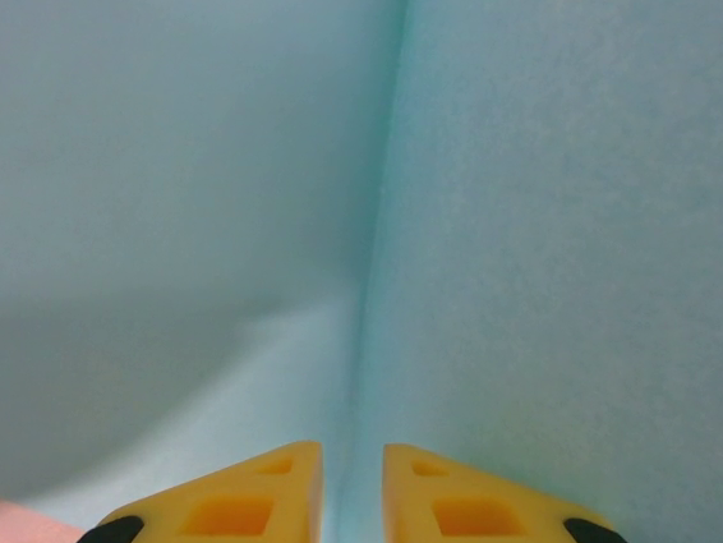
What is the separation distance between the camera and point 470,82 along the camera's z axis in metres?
0.095

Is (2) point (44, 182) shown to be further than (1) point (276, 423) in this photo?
No

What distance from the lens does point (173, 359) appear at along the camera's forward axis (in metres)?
0.094

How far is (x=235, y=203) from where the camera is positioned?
9.5cm

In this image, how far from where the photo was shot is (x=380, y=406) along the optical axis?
116 mm

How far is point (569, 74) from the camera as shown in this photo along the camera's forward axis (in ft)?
0.241

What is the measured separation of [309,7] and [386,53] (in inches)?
0.92

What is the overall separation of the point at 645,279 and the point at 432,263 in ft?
0.146

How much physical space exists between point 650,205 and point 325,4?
70 millimetres

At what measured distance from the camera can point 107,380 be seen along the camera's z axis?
86 millimetres

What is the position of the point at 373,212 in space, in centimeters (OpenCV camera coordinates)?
(0.3, -1.5, 12.6)

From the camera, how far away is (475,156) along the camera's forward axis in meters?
0.092

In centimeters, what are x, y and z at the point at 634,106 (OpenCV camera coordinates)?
(3.4, -2.1, 6.4)

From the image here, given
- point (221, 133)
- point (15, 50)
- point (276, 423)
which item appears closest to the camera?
point (15, 50)

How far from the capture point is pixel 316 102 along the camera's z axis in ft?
0.338

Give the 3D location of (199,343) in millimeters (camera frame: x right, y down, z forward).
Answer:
(-31, 14, 97)

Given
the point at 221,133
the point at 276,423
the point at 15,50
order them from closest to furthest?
the point at 15,50, the point at 221,133, the point at 276,423

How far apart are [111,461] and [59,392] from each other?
0.019 meters

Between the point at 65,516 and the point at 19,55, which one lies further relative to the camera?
the point at 65,516

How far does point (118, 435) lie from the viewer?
90mm

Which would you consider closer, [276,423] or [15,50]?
[15,50]

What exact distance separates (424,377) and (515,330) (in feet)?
0.085

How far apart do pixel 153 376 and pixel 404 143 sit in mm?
73
